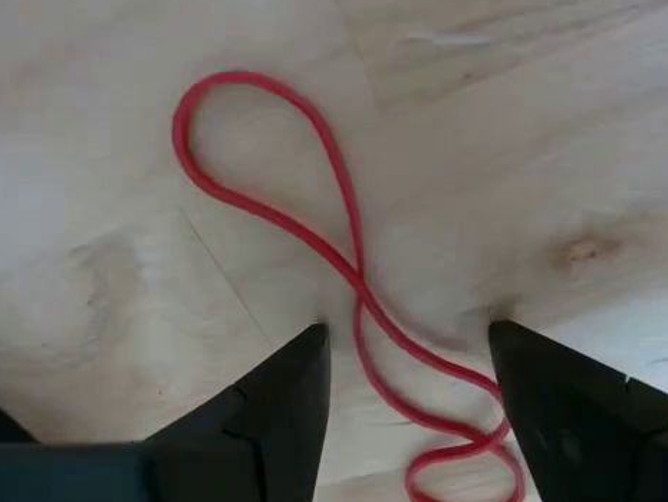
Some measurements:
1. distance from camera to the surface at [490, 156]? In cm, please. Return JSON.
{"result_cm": 8.3}
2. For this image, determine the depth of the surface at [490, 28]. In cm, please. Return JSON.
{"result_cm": 7.2}
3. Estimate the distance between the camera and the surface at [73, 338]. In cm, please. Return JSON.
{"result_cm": 11.6}
